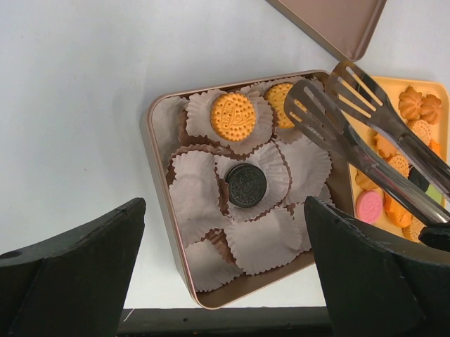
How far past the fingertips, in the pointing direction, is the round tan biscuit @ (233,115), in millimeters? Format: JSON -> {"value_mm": 132}
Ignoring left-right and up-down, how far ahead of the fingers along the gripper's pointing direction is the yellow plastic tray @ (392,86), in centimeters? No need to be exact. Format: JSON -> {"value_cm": 24}
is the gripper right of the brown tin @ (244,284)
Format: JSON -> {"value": false}
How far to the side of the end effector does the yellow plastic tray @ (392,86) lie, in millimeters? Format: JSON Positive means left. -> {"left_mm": -227}
